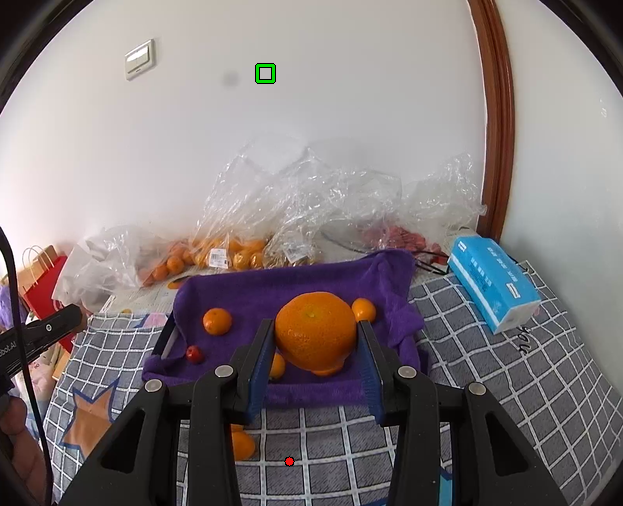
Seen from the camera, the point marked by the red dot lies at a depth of 165 mm.
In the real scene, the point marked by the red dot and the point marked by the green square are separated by 589 mm, point to point.
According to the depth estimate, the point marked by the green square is 366 mm from the camera.
